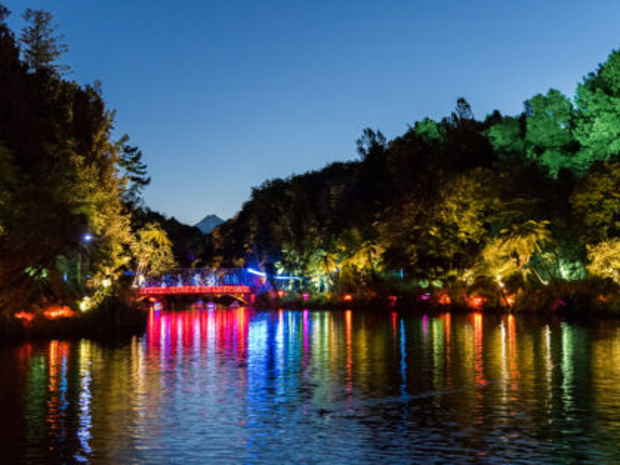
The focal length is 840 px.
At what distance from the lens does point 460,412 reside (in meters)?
23.6

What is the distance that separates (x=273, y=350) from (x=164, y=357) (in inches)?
259

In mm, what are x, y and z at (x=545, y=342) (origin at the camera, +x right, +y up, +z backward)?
(12756, -5978, -45615)

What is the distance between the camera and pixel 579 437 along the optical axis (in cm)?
1971

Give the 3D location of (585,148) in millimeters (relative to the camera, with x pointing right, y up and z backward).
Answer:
(25927, 7876, -79156)

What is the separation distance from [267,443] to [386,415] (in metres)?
4.84

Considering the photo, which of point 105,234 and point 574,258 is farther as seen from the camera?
point 574,258

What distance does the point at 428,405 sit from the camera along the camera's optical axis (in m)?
25.0

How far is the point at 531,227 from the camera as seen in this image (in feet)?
249

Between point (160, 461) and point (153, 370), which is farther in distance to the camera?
point (153, 370)

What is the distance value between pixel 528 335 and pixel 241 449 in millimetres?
35472

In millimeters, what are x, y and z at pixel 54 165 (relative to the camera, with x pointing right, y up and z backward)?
(-18205, 4786, -59449)

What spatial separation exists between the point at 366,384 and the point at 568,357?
12305 mm

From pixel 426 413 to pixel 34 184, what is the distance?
1552 inches

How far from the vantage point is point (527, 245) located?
7523 cm

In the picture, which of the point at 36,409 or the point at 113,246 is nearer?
the point at 36,409

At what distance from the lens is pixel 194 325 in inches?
2873

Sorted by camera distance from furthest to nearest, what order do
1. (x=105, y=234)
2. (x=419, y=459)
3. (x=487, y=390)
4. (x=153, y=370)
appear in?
(x=105, y=234), (x=153, y=370), (x=487, y=390), (x=419, y=459)

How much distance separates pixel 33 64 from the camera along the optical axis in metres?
70.5

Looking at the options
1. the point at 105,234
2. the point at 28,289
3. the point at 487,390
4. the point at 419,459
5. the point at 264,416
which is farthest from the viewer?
the point at 105,234

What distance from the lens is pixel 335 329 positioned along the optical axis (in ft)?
207

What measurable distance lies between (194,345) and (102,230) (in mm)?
17060

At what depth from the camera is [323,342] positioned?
164 ft
